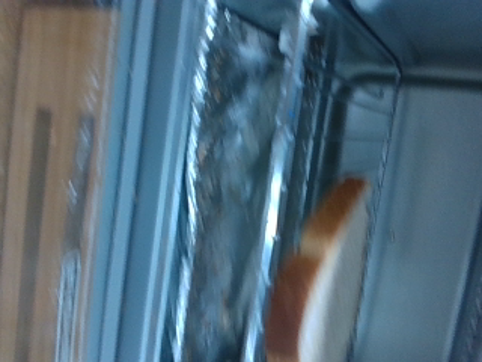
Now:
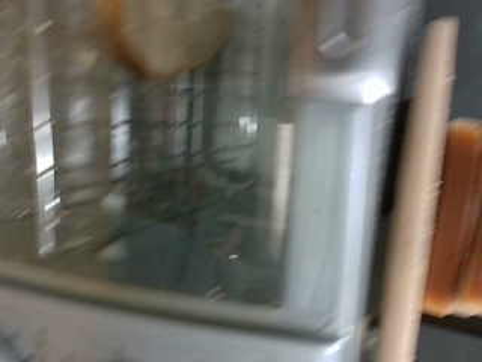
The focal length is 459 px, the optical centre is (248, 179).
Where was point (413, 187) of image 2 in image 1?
out of view
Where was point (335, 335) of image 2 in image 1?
out of view
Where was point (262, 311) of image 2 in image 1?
out of view
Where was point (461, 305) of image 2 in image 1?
out of view
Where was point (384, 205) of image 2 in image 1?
out of view
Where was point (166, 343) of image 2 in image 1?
out of view
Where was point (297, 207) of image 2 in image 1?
out of view
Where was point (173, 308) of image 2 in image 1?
out of view
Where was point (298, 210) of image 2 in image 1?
out of view
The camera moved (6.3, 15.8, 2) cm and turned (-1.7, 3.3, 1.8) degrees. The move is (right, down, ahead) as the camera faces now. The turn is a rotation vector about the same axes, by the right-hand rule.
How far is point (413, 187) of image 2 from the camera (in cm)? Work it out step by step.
Match in image 1: out of view, so can't triangulate
Estimated depth ≈ 17.5 cm
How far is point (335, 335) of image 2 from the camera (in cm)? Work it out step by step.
Match in image 1: out of view, so can't triangulate
Estimated depth ≈ 15.7 cm
